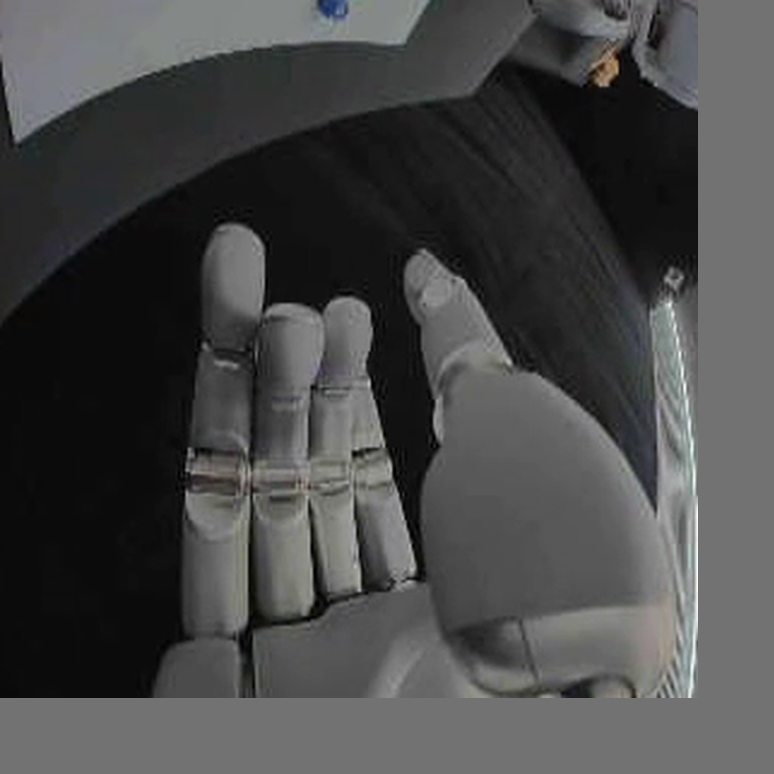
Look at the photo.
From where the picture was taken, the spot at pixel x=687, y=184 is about 1.4 metres away.
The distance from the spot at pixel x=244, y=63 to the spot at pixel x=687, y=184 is 2.8 metres.
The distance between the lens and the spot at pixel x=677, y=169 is 1.4 metres.
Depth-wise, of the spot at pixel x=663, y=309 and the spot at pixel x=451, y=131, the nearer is the spot at pixel x=451, y=131.
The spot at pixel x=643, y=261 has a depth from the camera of 1.9 metres.
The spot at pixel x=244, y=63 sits 0.2 metres from the camera.
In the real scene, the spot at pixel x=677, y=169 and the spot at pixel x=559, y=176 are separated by 1.1 metres, point to point.
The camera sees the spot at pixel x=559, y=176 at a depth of 1.6 metres.
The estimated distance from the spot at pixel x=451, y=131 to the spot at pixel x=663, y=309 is 2.4 metres.
